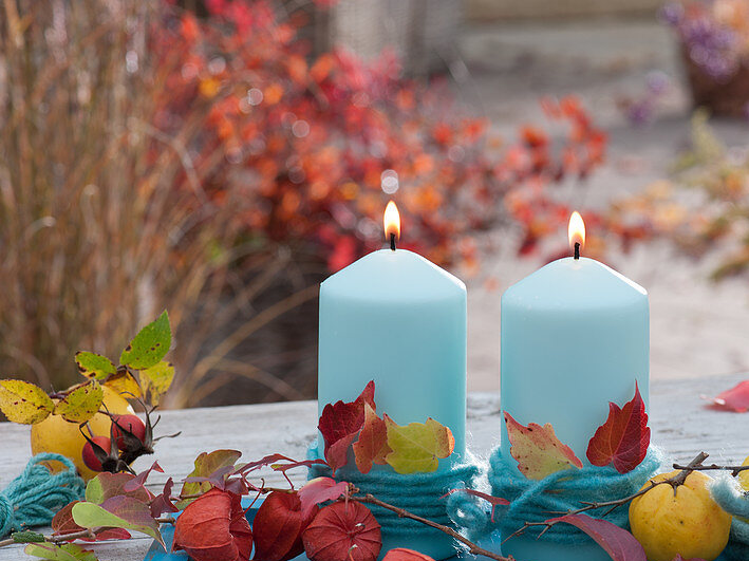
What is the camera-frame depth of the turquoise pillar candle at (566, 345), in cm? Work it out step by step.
Opposite edges: (583, 256), (583, 460)
Actual span across the line of sight ≈ 9.4 cm
Span in pixels = 460 − 256 = 204 px
Focal length ≈ 2700 px
Depth = focal length × actual span ÷ span in pixels = 2700 × 9.4 ÷ 204 = 124.4 cm
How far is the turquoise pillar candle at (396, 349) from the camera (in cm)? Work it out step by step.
Opposite edges: (328, 278), (461, 458)
Actual span across the line of sight ≈ 10.4 cm
Span in pixels = √((461 − 328)² + (458 − 278)²) = 224 px
Depth = focal length × actual span ÷ span in pixels = 2700 × 10.4 ÷ 224 = 125.4 cm
